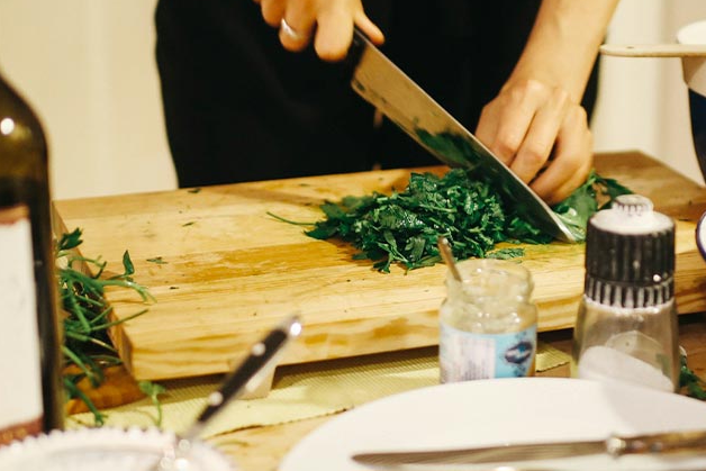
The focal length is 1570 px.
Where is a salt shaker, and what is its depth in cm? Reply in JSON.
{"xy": [630, 299], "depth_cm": 79.9}
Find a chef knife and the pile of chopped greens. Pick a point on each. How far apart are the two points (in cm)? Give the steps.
Chef knife: at (442, 132), depth ≈ 103.9 cm
Pile of chopped greens: at (447, 216), depth ≈ 100.8 cm
Offset in the image plane ≈ 5.6 cm
Depth offset = 103.9 − 100.8 = 3.1 cm
Total distance = √(offset in the image plane² + depth offset²) = √(5.6² + 3.1²) = 6.4 cm
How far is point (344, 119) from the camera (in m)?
1.351
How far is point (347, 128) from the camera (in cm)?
135.8
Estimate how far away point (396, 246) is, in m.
0.981
